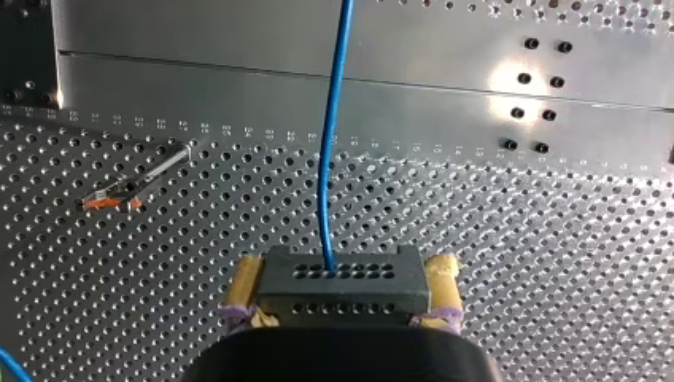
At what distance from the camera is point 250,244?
1.579ft

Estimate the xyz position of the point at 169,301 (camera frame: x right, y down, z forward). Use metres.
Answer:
(-0.177, 0.101, 0.499)

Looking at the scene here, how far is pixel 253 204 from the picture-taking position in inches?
18.43

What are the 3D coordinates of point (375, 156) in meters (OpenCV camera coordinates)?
(0.035, -0.045, 0.455)

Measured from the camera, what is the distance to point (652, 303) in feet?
1.662

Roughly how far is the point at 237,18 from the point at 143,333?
0.337 m

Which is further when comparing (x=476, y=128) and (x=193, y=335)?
(x=193, y=335)

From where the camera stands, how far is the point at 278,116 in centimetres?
44.2

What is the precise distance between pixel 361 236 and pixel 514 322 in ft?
0.629

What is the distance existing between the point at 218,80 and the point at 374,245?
217mm

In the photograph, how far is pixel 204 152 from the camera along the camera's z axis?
1.498 feet

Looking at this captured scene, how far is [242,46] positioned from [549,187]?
0.316 meters

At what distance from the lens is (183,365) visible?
1.719ft

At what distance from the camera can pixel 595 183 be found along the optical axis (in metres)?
0.465

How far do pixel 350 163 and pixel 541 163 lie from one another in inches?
7.16

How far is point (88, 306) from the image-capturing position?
0.500 metres

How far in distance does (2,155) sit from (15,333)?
0.194 m

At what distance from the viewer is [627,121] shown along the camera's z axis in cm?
44.7

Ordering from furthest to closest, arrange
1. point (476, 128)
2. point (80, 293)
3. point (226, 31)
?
1. point (80, 293)
2. point (476, 128)
3. point (226, 31)

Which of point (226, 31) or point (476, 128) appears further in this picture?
point (476, 128)

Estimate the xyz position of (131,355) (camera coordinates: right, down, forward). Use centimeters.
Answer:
(-22.4, 16.3, 51.9)

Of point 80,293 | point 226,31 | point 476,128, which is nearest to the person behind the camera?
point 226,31
